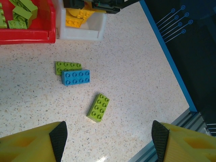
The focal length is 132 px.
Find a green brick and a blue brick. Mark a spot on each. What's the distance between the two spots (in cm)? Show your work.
Green brick: at (68, 66), depth: about 32.0 cm
Blue brick: at (76, 77), depth: about 30.4 cm
Difference across the image: about 3.4 cm
Depth difference = 32.0 - 30.4 = 1.6 cm
Distance = sqrt(difference across the image^2 + depth difference^2) = sqrt(3.4^2 + 1.6^2) = 3.8 cm
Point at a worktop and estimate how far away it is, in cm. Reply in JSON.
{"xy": [135, 67], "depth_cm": 46.3}
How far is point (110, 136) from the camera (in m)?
0.327
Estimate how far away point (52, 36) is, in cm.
28.9
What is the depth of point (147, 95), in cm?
45.0
